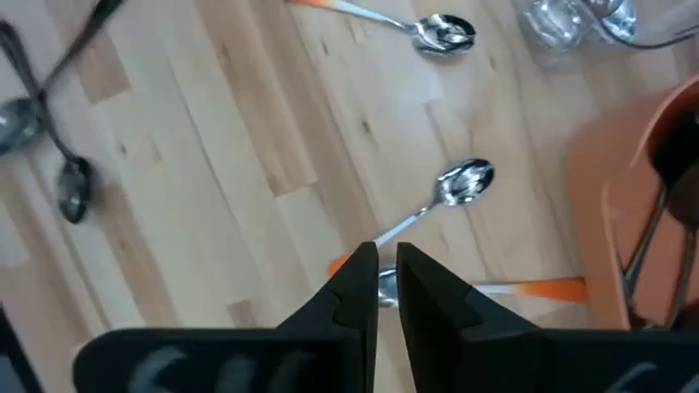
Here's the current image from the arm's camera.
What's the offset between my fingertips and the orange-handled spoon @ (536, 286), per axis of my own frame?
Right: 15.0 cm; down: 12.6 cm; forward: 16.6 cm
